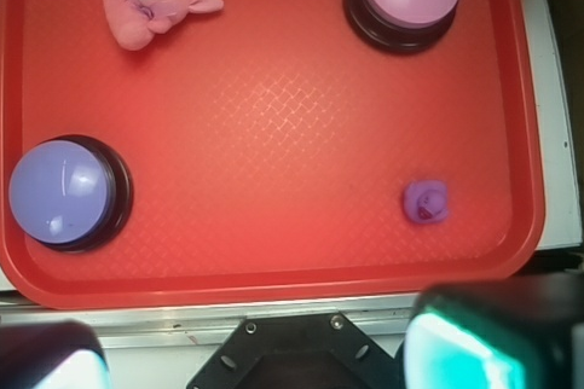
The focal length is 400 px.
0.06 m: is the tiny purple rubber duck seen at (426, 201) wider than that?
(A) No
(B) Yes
A
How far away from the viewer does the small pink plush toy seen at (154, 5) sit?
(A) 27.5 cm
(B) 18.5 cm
A
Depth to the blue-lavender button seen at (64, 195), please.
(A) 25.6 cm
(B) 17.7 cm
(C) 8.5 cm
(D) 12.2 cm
A
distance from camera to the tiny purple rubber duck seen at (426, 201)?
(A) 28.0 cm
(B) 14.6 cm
A
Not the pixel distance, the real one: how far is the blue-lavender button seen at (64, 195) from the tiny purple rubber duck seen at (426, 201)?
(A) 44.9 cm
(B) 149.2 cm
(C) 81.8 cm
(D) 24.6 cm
D
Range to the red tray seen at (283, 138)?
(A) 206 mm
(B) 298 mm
B
